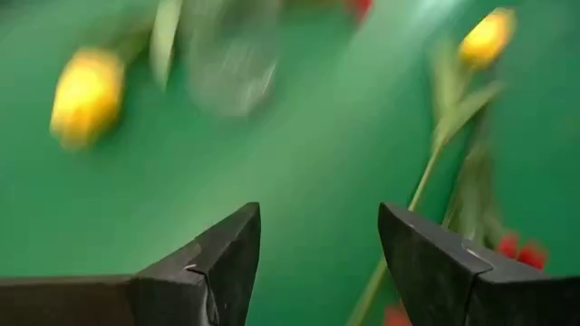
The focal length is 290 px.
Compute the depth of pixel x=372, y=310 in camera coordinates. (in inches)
7.4 in.
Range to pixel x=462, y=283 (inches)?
2.4 in.
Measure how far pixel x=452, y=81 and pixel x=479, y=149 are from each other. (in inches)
2.7 in.
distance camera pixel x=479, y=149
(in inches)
10.1 in.
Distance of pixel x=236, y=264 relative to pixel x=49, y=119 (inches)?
8.2 in.
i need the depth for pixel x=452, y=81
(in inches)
10.6 in.
